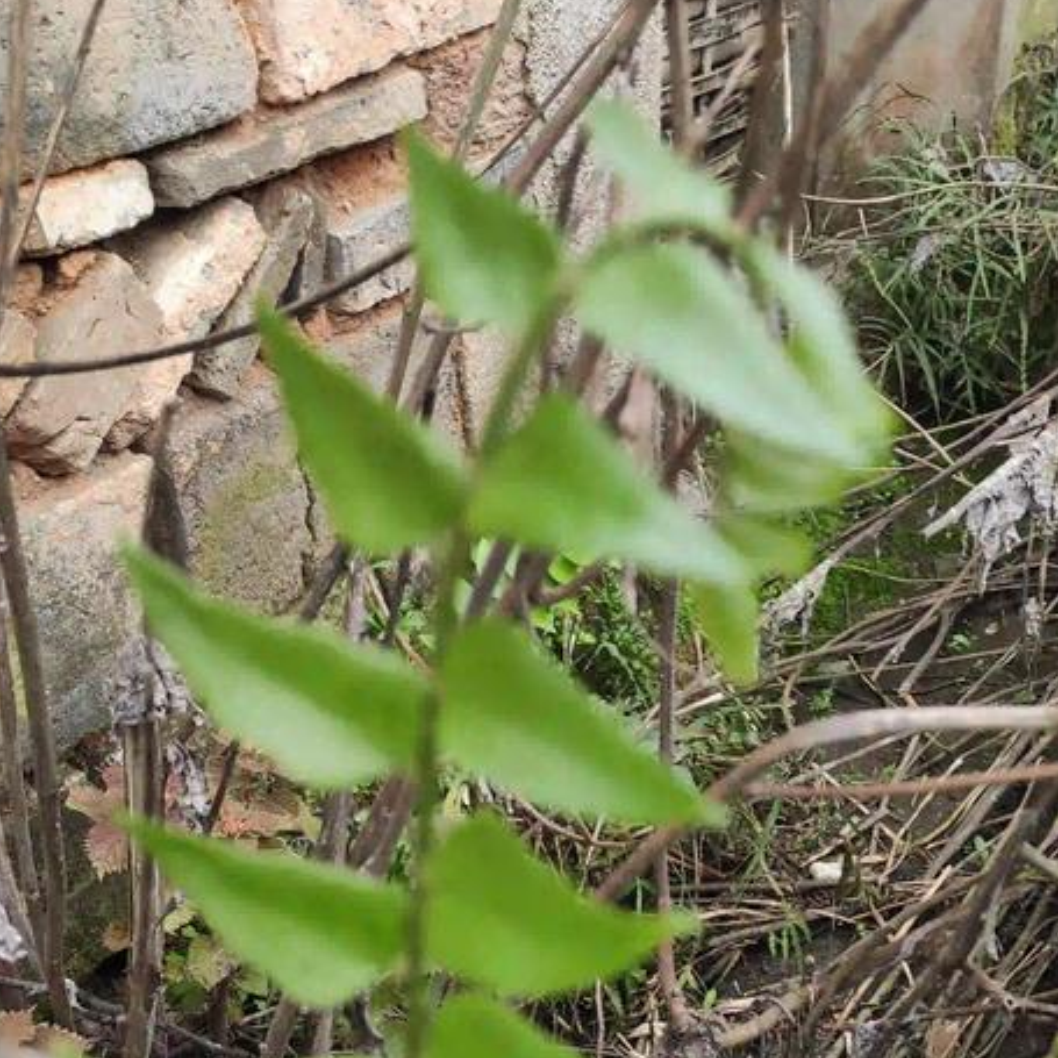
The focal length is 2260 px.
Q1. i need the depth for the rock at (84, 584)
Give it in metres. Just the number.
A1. 1.71

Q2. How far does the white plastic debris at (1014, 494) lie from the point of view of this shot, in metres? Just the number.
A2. 1.72

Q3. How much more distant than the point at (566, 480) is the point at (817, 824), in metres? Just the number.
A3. 1.16

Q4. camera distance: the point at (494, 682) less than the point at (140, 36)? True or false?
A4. True.

